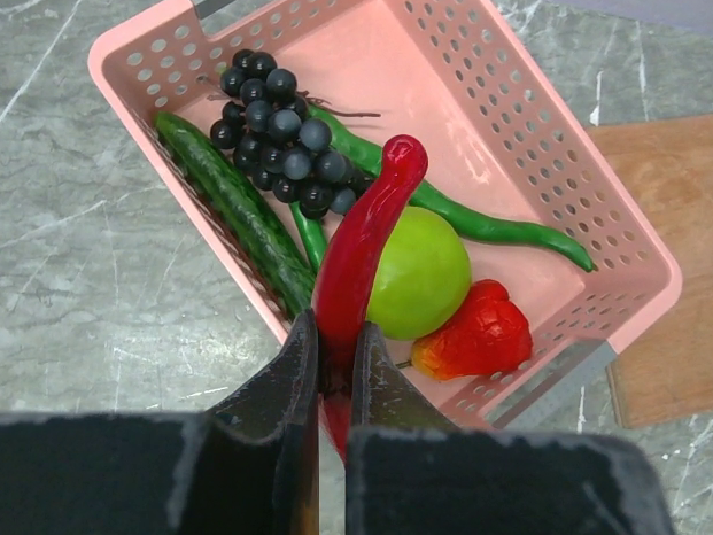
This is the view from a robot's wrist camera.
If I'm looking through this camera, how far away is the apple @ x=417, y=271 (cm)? Its depth is about 26.8 centimetres.
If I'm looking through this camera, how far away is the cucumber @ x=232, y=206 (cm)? Its depth is about 30.5 centimetres.
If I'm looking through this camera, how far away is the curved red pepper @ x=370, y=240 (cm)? Its depth is about 12.3 centimetres.
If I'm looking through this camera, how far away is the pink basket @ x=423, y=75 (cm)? Its depth is about 36.0 centimetres.
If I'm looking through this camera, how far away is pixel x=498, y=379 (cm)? Its depth is about 30.9 centimetres.
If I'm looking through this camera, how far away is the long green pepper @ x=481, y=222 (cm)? Its depth is about 33.5 centimetres.
